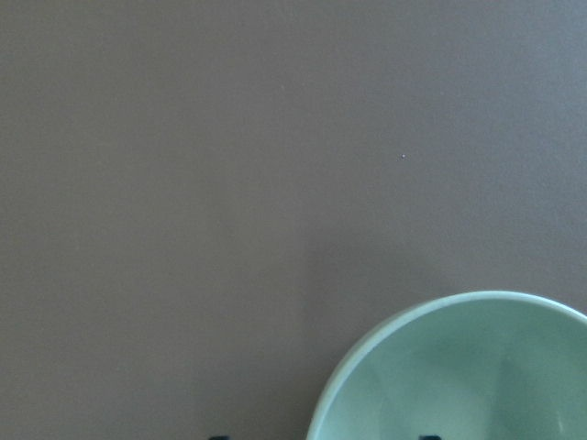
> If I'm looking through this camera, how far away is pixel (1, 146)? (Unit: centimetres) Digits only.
19.9
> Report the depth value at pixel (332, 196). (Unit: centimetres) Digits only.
20.7
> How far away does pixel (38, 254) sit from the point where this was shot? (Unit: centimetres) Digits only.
19.7
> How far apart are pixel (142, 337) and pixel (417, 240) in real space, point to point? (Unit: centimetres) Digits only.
13.8
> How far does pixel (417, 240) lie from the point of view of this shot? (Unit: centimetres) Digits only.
20.8
